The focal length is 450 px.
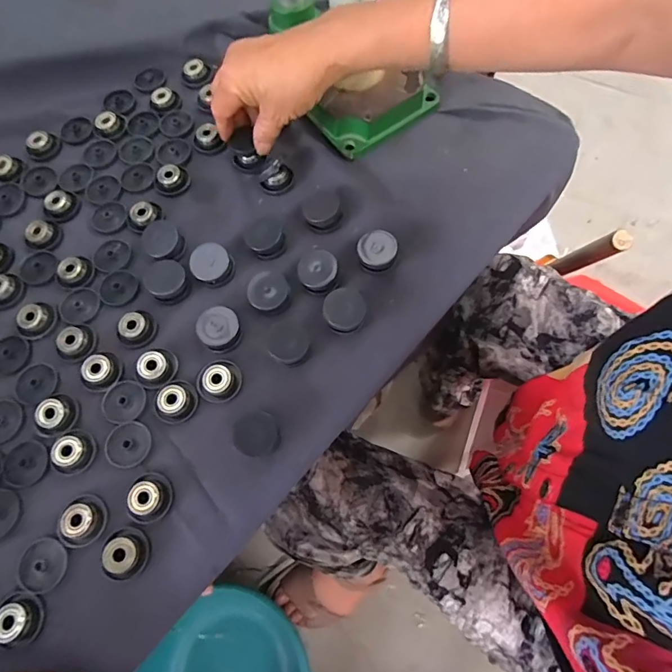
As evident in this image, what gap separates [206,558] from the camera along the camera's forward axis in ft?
1.016

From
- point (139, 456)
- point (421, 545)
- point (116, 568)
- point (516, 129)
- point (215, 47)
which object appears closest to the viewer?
point (116, 568)

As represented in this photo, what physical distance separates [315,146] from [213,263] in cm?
15.2

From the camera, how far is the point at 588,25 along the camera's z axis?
0.281 meters

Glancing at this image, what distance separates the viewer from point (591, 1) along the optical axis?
0.271 m

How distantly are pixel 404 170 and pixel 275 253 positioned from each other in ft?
0.482

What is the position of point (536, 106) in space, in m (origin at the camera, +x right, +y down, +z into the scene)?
(0.197, -0.226, 0.445)

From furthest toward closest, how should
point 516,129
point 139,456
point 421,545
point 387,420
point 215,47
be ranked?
point 387,420 → point 215,47 → point 516,129 → point 421,545 → point 139,456

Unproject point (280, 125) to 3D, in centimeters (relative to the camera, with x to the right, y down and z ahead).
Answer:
(-4.7, -18.0, 38.6)

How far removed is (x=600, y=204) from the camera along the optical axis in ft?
3.371

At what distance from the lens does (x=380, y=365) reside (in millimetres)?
362

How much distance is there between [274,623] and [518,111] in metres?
0.757

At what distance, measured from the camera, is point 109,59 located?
1.600ft

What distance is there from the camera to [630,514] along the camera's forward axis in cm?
24.8

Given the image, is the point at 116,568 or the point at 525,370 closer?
the point at 116,568

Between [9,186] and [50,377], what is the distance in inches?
8.26

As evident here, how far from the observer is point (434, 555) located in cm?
38.5

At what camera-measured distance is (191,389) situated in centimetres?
35.4

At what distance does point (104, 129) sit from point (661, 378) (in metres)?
0.521

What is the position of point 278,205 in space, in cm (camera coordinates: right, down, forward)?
(-5.4, -12.3, 42.3)

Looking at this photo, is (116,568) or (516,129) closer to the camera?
(116,568)

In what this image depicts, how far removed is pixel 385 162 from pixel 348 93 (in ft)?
0.237

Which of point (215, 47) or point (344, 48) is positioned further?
point (215, 47)
